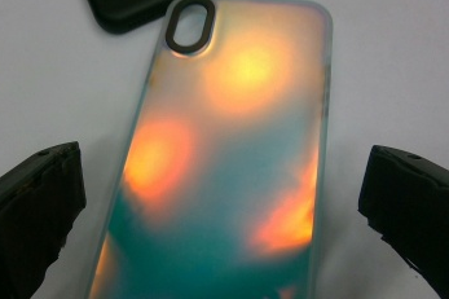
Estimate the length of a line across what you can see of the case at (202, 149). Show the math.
Physical size ~ 8.0 cm
Edges: (128, 144), (324, 158)
Size in the image = sqrt((324 - 128)**2 + (158 - 144)**2) = 196 px
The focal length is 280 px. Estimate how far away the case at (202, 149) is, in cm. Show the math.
Depth = focal length * physical size / size in the image = 280 * 8.0 / 196 = 11.4 cm
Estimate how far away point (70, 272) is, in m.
0.107
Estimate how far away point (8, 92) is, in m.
0.135
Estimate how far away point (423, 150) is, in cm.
11.0
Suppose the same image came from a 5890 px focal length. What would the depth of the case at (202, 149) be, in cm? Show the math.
Depth = focal length * physical size / size in the image = 5890 * 8.0 / 196 = 240.4 cm
